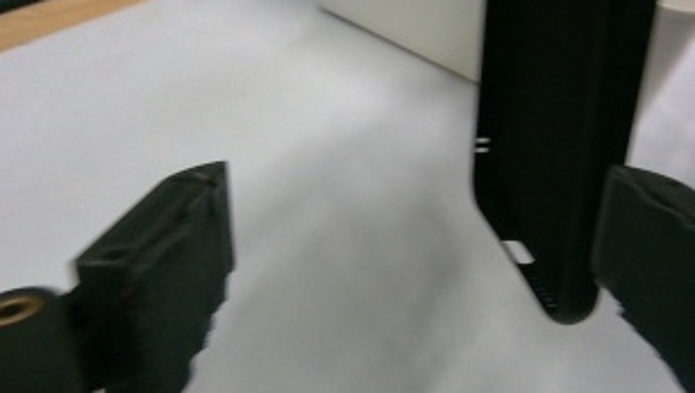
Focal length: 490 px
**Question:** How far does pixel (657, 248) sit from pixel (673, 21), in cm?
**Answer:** Approx. 22.2 centimeters.

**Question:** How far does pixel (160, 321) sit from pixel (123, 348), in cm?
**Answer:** Approx. 0.6 centimeters.

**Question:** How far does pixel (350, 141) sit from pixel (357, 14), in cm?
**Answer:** Approx. 13.5 centimeters.

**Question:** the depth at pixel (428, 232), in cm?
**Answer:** Approx. 25.2 centimeters.

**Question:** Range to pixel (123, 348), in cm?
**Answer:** Approx. 6.9 centimeters.

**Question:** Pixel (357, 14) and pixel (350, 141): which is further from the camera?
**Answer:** Pixel (357, 14).

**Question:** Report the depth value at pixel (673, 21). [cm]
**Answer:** Approx. 23.6 centimeters.

